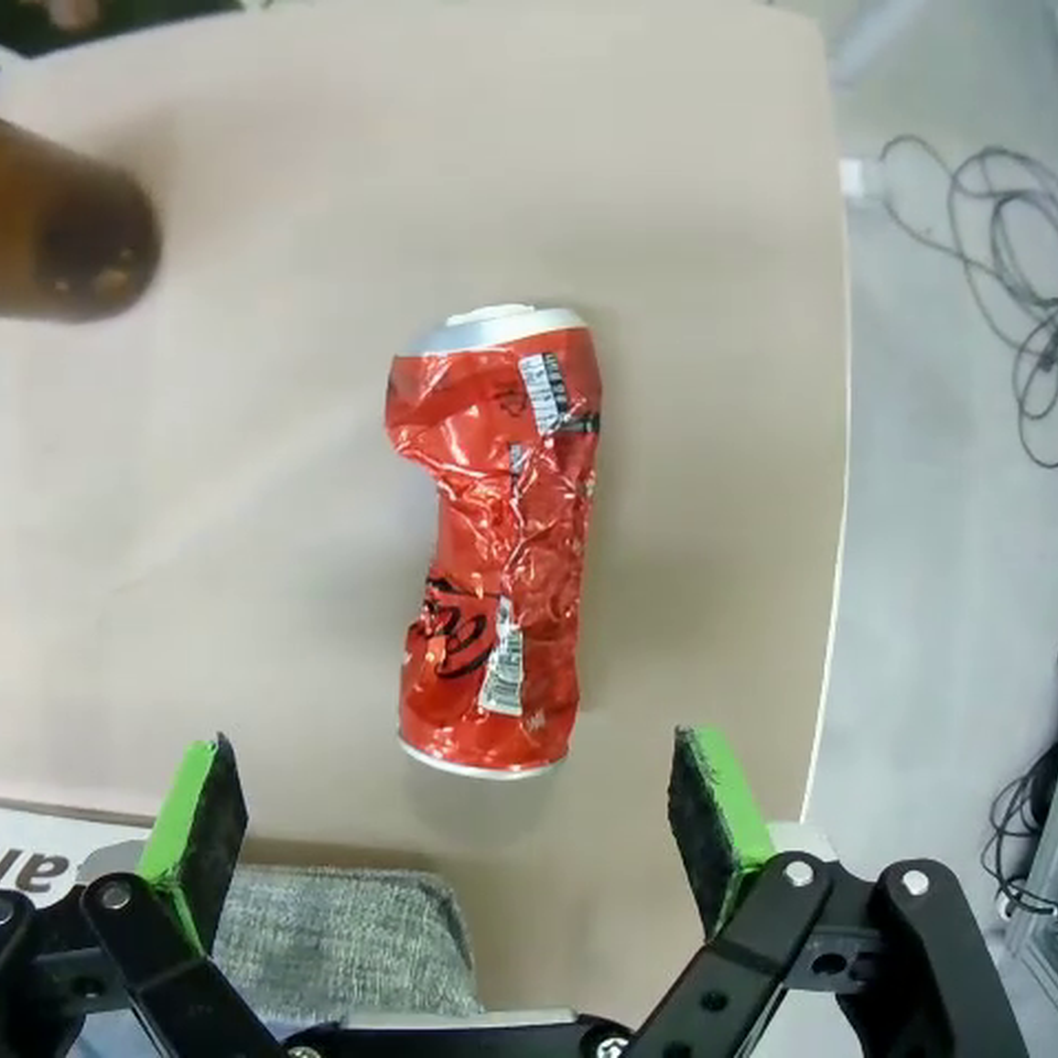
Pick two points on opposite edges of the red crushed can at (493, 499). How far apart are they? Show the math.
True span ~ 12.2 cm
Edge pixels: (493, 309), (493, 776)
Span in the image = 776 - 309 = 467 px
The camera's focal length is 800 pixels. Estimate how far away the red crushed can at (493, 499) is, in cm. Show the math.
Distance = focal length * true span / span in the image = 800 * 12.2 / 467 = 20.9 cm
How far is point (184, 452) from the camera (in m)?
0.254
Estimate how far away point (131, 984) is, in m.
0.076
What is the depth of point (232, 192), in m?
0.236
